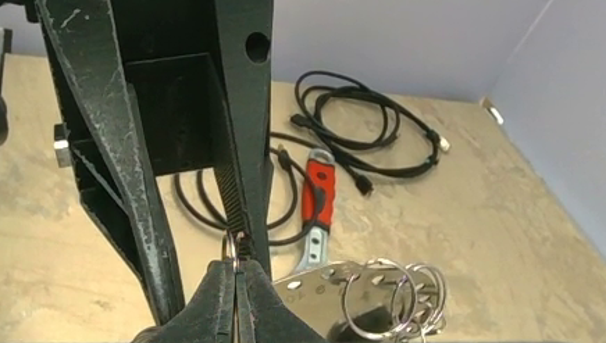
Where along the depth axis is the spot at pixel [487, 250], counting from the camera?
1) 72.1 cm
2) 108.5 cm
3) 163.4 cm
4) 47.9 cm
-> 1
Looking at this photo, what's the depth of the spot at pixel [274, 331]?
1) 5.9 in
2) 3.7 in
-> 2
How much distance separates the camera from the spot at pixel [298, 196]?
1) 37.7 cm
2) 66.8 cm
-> 2
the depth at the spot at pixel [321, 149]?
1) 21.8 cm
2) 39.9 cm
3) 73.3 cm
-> 3
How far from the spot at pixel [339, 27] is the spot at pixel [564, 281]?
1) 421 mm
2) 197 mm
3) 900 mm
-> 1
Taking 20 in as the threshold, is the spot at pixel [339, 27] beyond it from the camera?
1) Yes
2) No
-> 1
